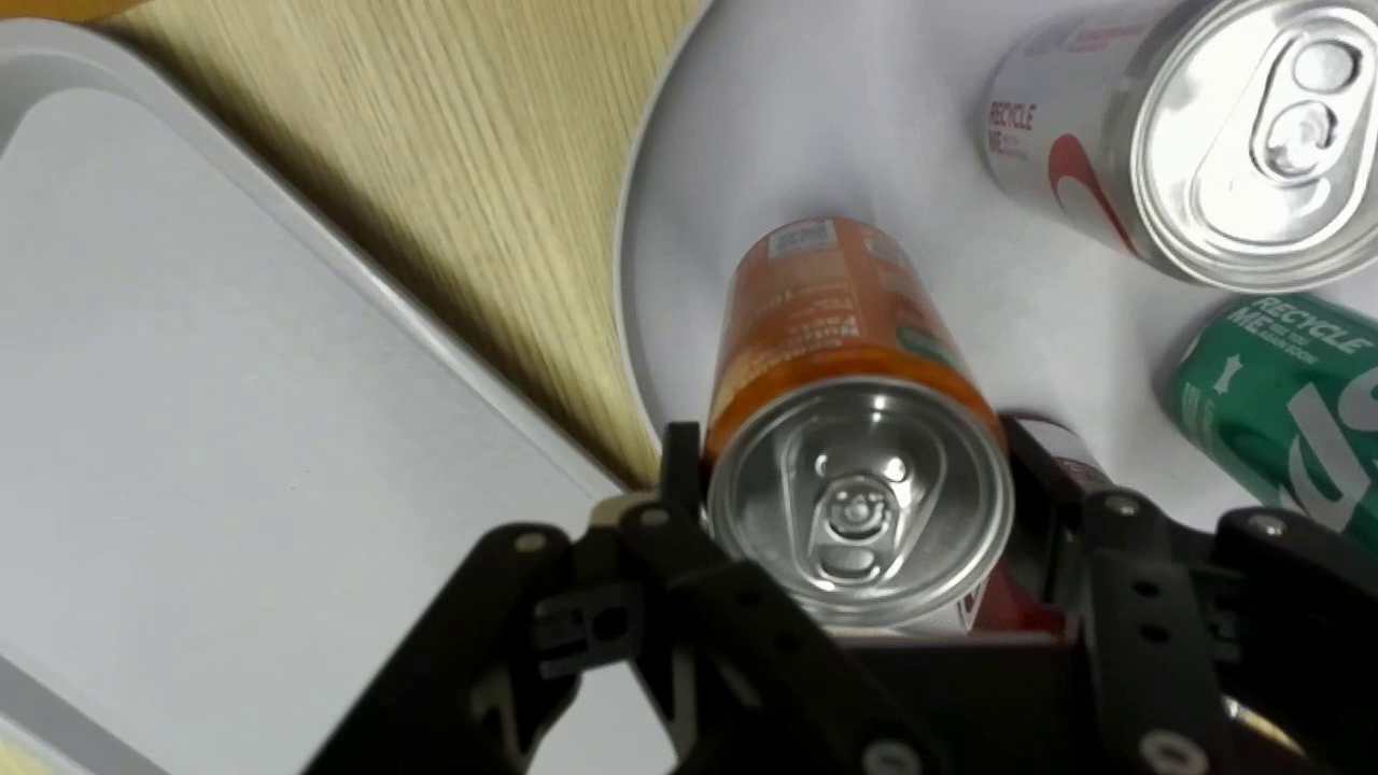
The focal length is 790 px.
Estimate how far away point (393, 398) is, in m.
0.290
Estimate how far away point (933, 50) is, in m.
0.229
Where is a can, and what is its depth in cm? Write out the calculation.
Pixel: (858, 482)
Opposite edges: (708, 427), (997, 423)
Apparent size = √((997 - 708)² + (427 - 423)²) = 289 px
Physical size ≈ 4.9 cm
Depth = focal length × physical size / apparent size = 790 × 4.9 / 289 = 13.4 cm
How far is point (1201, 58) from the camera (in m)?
0.137
